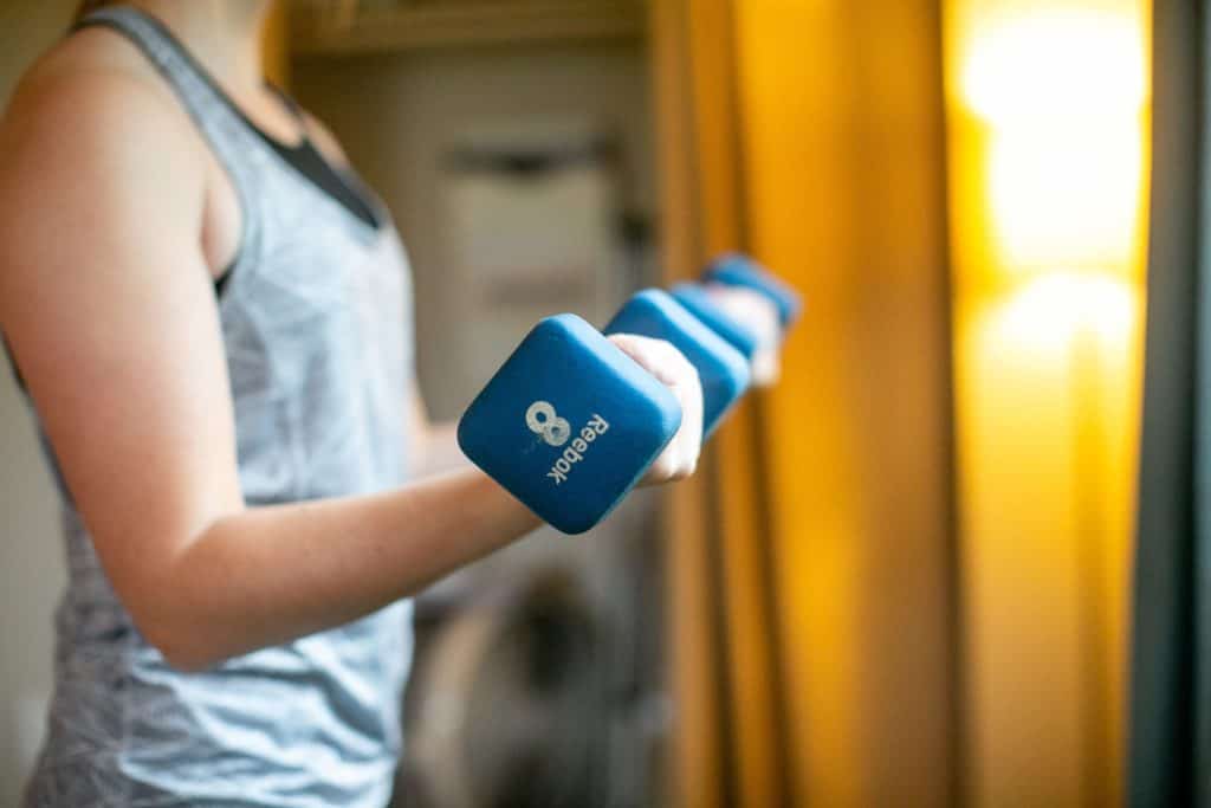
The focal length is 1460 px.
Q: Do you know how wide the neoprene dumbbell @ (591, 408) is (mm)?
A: 79mm.
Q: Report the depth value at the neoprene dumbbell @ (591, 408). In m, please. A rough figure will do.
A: 0.62m.
